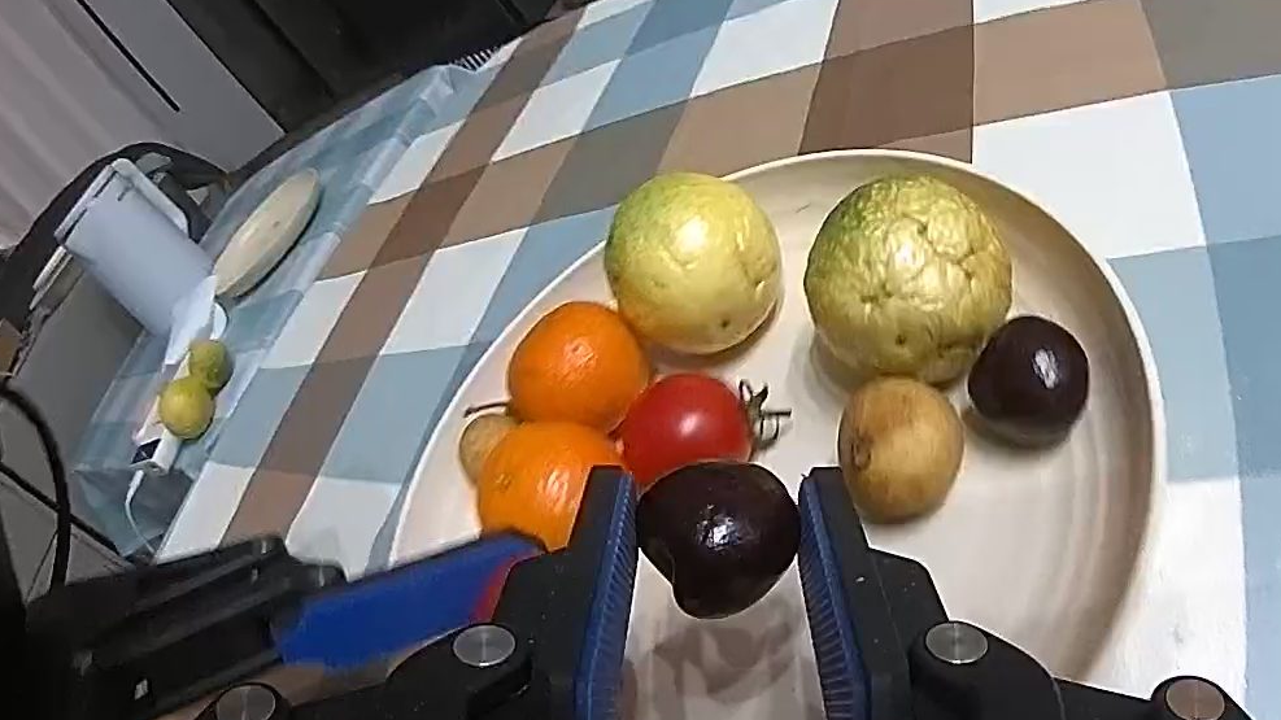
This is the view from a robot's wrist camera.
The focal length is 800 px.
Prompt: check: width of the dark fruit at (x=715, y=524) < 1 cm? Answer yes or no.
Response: No.

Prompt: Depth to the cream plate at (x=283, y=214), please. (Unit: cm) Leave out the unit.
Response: 85.1

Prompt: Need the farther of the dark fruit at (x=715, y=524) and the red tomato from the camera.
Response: red tomato

